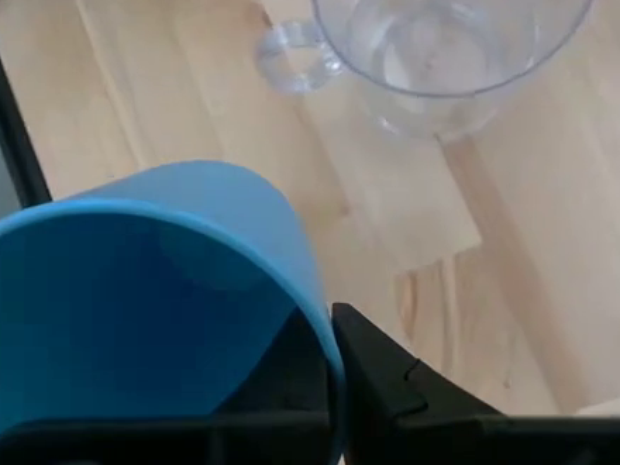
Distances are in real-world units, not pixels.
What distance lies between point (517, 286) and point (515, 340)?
0.023 metres

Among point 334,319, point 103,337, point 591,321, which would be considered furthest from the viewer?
point 591,321

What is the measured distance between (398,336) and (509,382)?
0.050 meters

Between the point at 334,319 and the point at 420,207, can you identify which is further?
the point at 420,207

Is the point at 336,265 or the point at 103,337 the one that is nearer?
the point at 103,337

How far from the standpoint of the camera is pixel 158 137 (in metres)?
0.236

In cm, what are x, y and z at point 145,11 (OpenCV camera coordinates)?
(-8.7, -11.7, 23.9)

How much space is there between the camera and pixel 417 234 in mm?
208

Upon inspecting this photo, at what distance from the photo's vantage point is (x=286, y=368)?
0.233 feet

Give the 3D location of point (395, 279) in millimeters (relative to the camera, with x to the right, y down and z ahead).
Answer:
(39, 22, 210)

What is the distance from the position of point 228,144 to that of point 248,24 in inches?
2.36

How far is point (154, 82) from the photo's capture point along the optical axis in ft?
0.779

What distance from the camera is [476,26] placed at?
20.4 cm

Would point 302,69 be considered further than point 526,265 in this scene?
Yes

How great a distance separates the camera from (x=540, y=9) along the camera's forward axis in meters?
0.199

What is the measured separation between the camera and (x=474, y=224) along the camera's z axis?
0.203 m

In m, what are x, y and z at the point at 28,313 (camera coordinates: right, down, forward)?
(-0.066, 0.019, 0.103)

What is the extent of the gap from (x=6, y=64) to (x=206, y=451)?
30.2 centimetres

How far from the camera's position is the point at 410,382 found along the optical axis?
67mm

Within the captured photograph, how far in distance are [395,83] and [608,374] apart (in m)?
0.153

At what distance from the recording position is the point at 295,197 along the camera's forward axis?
220mm

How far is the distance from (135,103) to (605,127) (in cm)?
22.1

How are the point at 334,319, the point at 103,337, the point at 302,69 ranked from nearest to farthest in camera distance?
the point at 334,319 → the point at 103,337 → the point at 302,69
